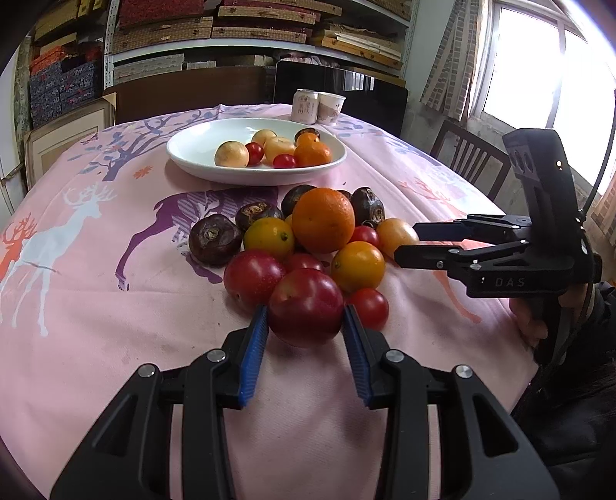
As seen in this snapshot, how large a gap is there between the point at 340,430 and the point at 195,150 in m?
0.363

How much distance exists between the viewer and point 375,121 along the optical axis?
136.4cm

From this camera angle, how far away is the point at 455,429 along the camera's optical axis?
0.144ft

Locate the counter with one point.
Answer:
(96, 307)

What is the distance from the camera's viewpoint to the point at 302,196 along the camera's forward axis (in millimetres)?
158

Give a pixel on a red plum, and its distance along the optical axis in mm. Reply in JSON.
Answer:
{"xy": [306, 306], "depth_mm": 107}

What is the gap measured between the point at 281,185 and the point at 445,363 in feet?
0.802

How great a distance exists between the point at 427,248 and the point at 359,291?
0.211 feet

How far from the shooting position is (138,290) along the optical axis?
0.140 m

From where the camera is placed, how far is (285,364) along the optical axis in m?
0.123

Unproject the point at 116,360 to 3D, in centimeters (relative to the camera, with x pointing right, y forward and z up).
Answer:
(-11.4, 9.9, -6.5)

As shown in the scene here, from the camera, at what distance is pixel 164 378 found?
0.216 feet

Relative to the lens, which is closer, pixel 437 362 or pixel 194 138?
pixel 437 362

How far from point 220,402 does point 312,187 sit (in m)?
0.199

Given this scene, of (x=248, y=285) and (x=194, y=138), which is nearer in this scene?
(x=248, y=285)

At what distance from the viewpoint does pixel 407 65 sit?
1254mm

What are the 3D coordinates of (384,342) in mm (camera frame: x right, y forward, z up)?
(31, 85, -35)

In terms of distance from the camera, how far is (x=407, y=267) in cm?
17.2

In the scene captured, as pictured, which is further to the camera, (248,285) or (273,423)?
(248,285)
